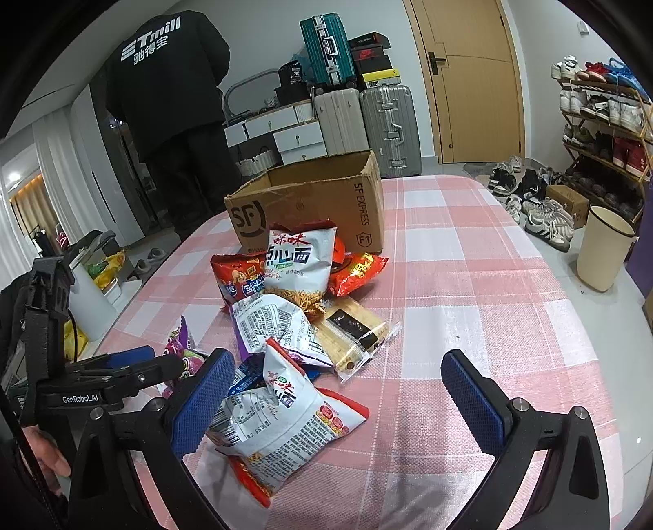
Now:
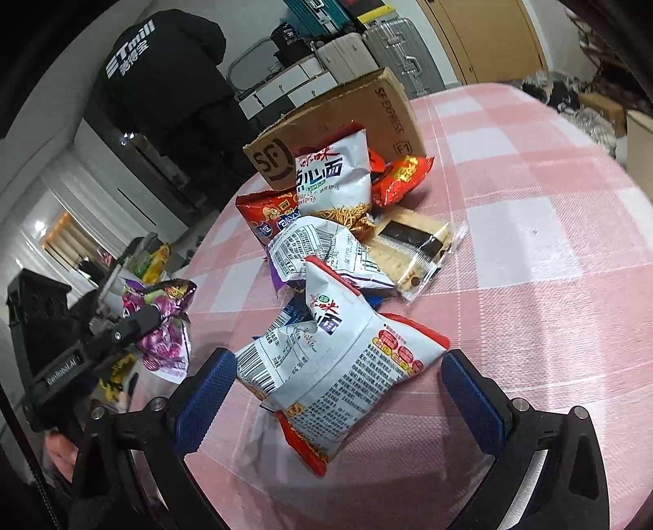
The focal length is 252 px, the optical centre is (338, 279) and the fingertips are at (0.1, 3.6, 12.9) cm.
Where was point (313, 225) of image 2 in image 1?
[276, 305]
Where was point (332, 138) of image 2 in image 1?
[307, 227]
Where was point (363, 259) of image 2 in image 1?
[311, 340]
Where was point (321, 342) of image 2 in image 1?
[281, 413]
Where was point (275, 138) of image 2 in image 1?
[255, 200]
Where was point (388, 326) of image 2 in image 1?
[327, 402]
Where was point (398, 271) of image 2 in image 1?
[338, 355]
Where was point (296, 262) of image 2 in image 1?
[260, 337]
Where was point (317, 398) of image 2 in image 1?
[273, 450]
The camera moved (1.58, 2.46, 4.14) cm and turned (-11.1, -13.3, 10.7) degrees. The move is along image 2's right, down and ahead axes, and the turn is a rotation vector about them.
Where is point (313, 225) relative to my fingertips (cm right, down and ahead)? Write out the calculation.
Match in image 1: (276, 305)
Lens distortion: too large to triangulate
Depth ~ 17.6 cm
Right of the camera = (x - centre x) * depth / focal length = (313 - 338) * 17.6 / 252 = -1.7 cm
Down from the camera = (y - centre y) * depth / focal length = (225 - 279) * 17.6 / 252 = -3.8 cm
From the fingertips = (right, down, depth) - fingertips = (-1.7, -3.8, 17.6) - (0.1, 3.6, 12.9) = (-1.8, -7.4, 4.7) cm
If I closed now, would that point be between the fingertips? no
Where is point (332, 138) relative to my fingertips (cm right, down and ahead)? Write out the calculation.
Match in image 1: (307, 227)
Lens distortion: too large to triangulate
Depth ~ 20.0 cm
Right of the camera ~ -0.5 cm
Down from the camera ~ -12.7 cm
From the fingertips = (right, down, depth) - fingertips = (-0.5, -12.7, 20.0) - (0.1, 3.6, 12.9) = (-0.6, -16.3, 7.1) cm
If I closed now, would that point be between the fingertips? no
